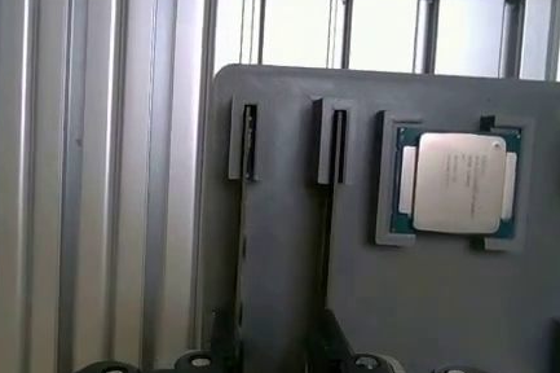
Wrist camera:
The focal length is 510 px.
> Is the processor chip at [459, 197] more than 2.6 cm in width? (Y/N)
Y
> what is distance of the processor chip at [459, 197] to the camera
about 21.5 cm
